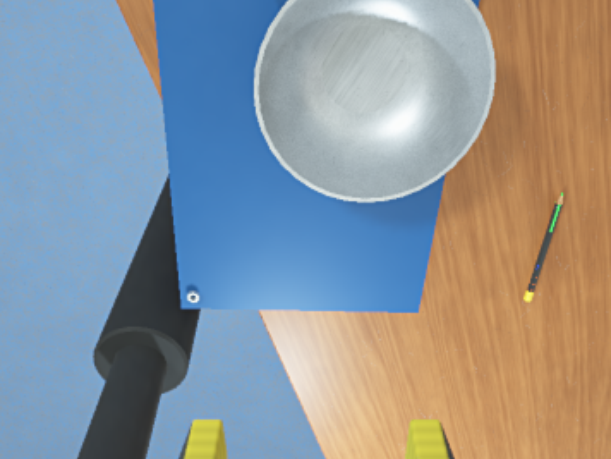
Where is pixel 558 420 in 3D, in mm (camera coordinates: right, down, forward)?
(287, 216, 626)

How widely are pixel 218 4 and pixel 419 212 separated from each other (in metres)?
0.227

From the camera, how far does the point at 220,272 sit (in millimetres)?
513

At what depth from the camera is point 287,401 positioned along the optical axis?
69.98 inches

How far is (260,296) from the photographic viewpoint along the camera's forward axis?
1.730 feet

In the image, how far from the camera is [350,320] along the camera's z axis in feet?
1.795

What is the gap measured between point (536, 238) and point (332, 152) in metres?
0.211

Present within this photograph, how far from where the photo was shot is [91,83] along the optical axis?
1274 mm

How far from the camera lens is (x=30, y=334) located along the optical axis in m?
1.616

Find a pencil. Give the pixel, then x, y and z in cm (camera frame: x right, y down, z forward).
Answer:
(544,248), at (21.4, 1.7, 50.4)

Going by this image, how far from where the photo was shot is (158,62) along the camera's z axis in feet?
1.383

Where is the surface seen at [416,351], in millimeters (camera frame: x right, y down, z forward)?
(113, 124, 569)

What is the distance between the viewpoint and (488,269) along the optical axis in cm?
52.1

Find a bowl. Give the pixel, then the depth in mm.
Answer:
(375,79), 427 mm
